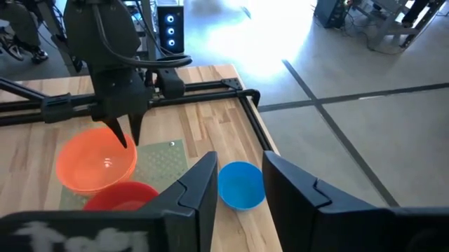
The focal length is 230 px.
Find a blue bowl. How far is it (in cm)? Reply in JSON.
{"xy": [240, 180], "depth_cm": 58.0}
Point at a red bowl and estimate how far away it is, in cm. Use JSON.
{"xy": [127, 195], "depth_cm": 36.1}
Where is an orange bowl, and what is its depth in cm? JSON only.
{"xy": [95, 164], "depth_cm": 39.4}
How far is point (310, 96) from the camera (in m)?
2.22
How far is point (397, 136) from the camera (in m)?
1.99
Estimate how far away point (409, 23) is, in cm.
296.3
